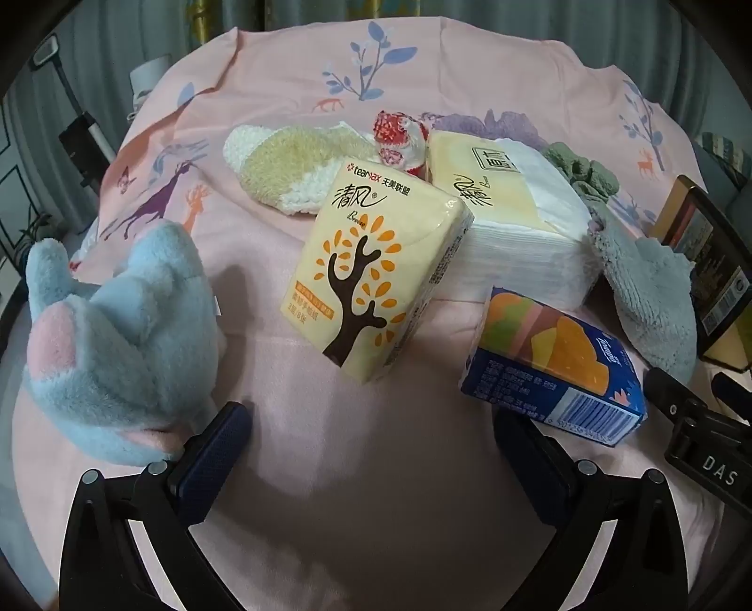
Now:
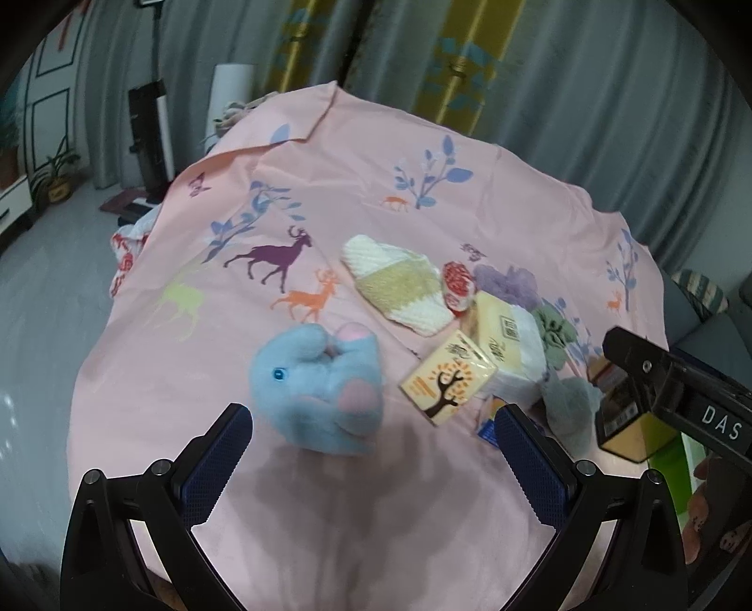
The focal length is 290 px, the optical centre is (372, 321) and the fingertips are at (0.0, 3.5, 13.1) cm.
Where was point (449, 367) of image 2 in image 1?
[344, 238]
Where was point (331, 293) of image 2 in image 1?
[198, 211]
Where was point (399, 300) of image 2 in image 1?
[287, 178]
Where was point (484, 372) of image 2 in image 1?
[424, 220]
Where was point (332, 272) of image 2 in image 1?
[203, 186]
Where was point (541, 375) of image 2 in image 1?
[586, 226]
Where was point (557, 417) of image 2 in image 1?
[637, 311]
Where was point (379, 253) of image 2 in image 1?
[257, 134]
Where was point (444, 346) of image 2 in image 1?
[330, 199]
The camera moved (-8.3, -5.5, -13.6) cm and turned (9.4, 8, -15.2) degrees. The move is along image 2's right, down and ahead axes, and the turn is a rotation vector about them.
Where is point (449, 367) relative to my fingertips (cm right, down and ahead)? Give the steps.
In image 1: (344, 238)
Lens distortion: small
Corrected for the turn = (344, 238) rotated by (-9.4, -8, 15.2) degrees = (321, 276)
Disparity in x = 321 - 449 = -128 px
Pixels from centre = 321 - 372 = -51 px
Depth = (focal length * move right - pixels from centre * move ahead) / disparity = (290 * (-8.3) - (-51) * (-13.6)) / (-128) = (-2407 - 693.6) / (-128) = -3100.6 / (-128) = 24.2 cm
Right of the camera: about 6.6 cm
Down from the camera: about 4.0 cm
Offset = (right, down, depth) - fingertips = (6.6, 4.0, 24.2) - (0.0, 3.5, 13.1) = (6.6, 0.5, 11.1) cm
If I closed now, would that point be between the fingertips? no
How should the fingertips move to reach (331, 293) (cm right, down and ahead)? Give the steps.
In image 1: (198, 211)
Lens distortion: too large to triangulate
Depth by eye: about 30.1 cm
Right of the camera = (x - centre x) * depth / focal length = (331 - 372) * 30.1 / 290 = -4.3 cm
Down from the camera = (y - centre y) * depth / focal length = (293 - 321) * 30.1 / 290 = -2.9 cm
Offset = (right, down, depth) - fingertips = (-4.3, -2.9, 30.1) - (0.0, 3.5, 13.1) = (-4.3, -6.4, 17.0) cm
If I closed now, would that point be between the fingertips? no
